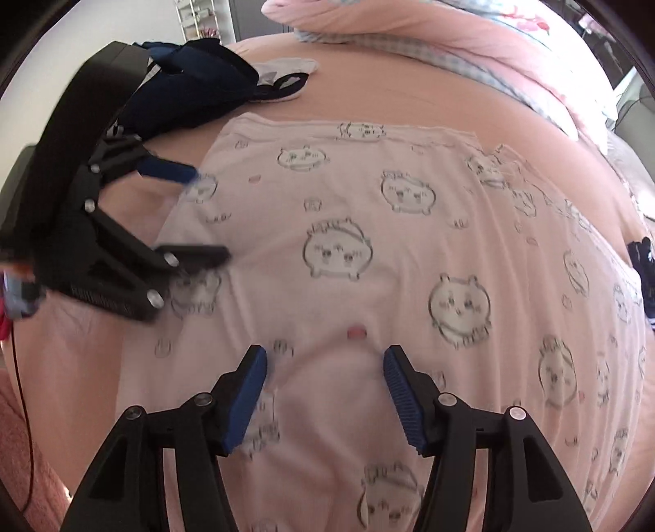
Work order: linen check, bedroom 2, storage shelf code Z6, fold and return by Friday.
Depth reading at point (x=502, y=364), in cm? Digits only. 10.2
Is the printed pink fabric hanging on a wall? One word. No
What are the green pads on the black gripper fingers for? The pads are blue, not green.
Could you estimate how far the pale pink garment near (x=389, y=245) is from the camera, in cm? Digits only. 13.5
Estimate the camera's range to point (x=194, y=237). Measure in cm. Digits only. 14.8
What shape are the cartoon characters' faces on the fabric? The cartoon faces are round.
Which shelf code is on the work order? The shelf code on the work order is Z6.
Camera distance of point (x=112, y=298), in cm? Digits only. 10.3
